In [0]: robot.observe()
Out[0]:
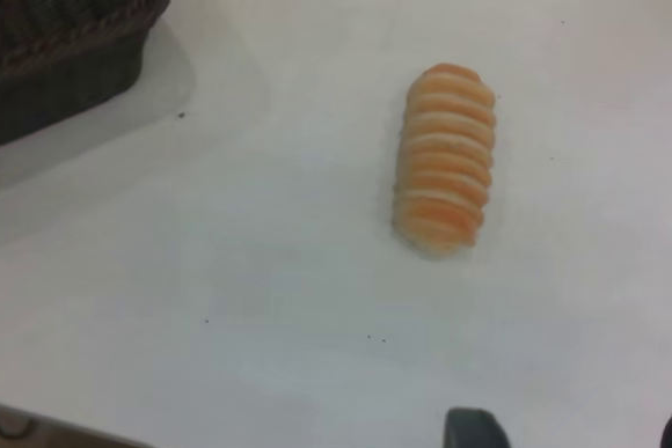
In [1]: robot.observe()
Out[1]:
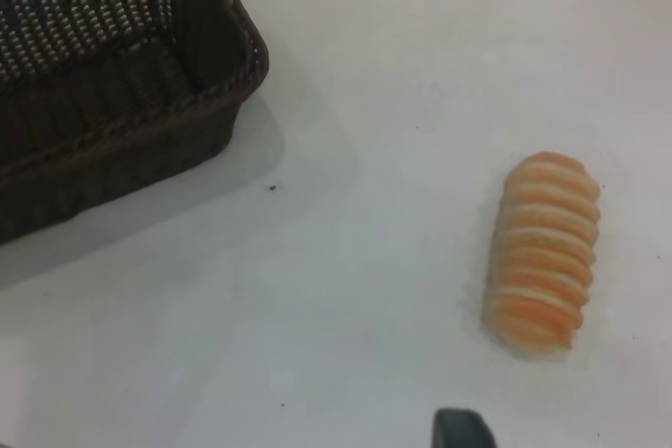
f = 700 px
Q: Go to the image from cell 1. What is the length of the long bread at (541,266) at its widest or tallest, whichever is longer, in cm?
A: The longest visible dimension of the long bread at (541,266) is 14.1 cm.
